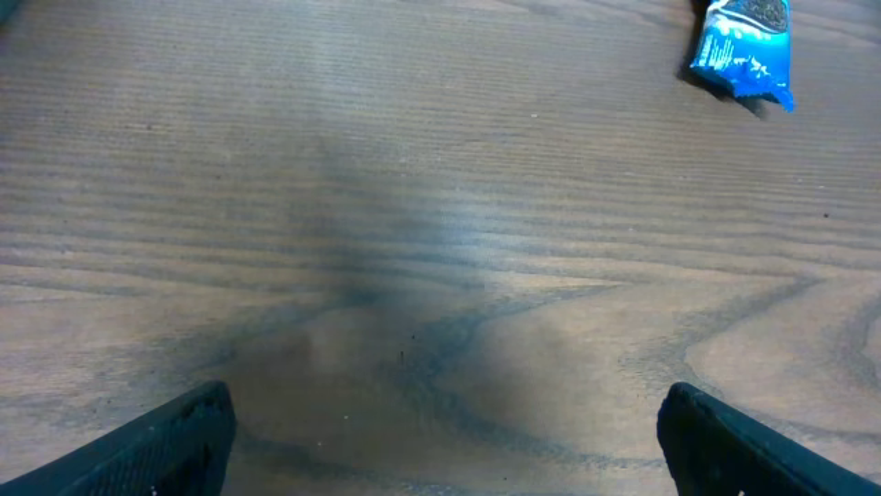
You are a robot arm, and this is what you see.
Q1. The gripper should point straight at the oreo pack. How far must it move in each in-plane direction, in cm?
A1. right by 17.8 cm; up by 5.8 cm

Q2. Along the tool's pointing axis, how far past the tip is the oreo pack, in cm?
A2. about 21.6 cm

